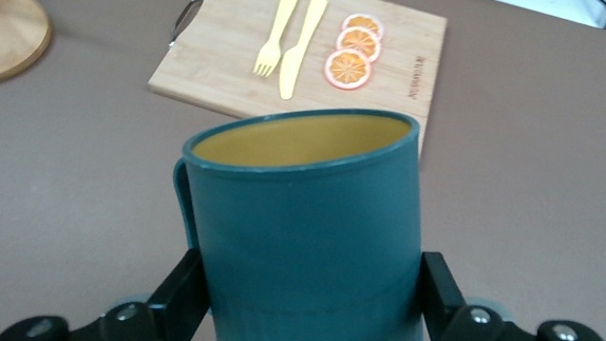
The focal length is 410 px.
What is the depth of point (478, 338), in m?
0.100
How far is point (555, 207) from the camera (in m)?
0.466
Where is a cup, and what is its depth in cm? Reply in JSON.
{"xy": [299, 200], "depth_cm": 10.3}
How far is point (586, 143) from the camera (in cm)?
51.5
